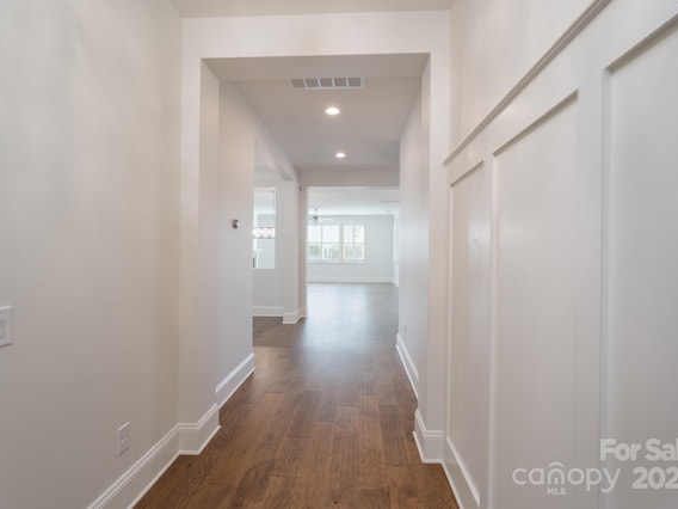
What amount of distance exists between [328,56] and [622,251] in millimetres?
1960

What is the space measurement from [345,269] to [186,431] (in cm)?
1200

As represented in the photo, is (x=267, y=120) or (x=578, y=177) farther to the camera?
(x=267, y=120)

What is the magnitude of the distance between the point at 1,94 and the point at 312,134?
3392mm

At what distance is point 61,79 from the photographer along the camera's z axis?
130 cm

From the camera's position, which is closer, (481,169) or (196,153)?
(481,169)

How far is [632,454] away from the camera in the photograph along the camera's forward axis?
0.69 metres

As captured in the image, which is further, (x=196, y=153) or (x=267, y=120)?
(x=267, y=120)

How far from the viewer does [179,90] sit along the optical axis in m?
2.14

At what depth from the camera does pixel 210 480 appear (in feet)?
6.22

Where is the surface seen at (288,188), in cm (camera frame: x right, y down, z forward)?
(-86, -113, 605)

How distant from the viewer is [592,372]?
78cm

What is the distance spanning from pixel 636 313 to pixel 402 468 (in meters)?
1.74

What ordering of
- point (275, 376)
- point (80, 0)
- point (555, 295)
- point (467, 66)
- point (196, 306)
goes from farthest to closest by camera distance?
point (275, 376) → point (196, 306) → point (467, 66) → point (80, 0) → point (555, 295)

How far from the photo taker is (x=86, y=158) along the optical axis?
1.42m

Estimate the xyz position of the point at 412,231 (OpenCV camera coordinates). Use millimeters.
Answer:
(684, -216, 3280)

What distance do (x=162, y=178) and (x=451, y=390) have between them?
1.97 metres

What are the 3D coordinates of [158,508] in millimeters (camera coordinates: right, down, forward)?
(-861, 1208, 1690)

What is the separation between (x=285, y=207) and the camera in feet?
20.1

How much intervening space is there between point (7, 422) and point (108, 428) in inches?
20.4

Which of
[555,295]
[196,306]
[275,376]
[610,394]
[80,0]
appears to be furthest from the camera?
[275,376]

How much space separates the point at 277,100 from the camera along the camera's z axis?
128 inches

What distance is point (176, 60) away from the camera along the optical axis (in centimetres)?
211
